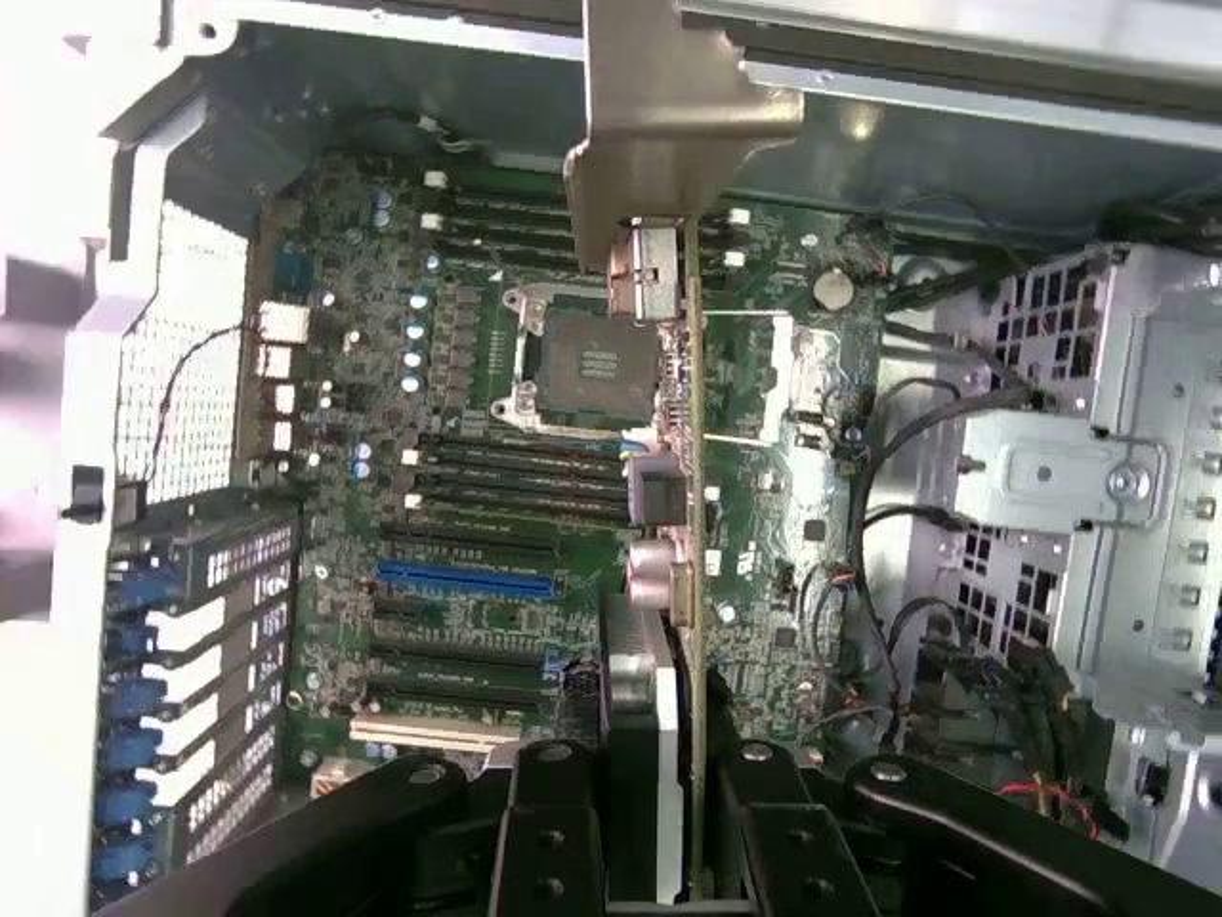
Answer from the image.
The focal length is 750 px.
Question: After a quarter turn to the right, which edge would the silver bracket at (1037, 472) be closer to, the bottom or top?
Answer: Bottom

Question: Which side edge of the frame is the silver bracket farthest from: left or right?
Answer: Left

